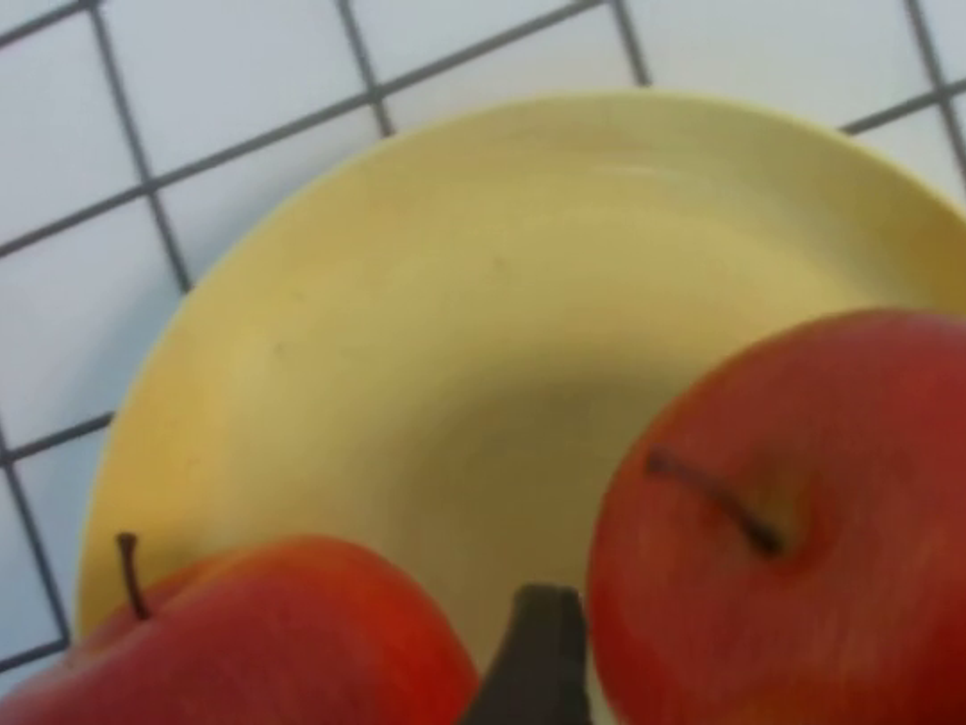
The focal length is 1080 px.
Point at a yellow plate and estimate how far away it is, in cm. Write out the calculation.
Location: (474, 322)
Edges: (78, 599), (877, 161)
Size in pixels = √((877 - 78)² + (599 - 161)²) = 911 px
Actual size ≈ 16.7 cm
Distance from the camera = focal length · actual size / size in pixels = 1080 · 16.7 / 911 = 19.8 cm
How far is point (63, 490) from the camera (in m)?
0.233
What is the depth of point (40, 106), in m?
0.232
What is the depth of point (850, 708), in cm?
10.3
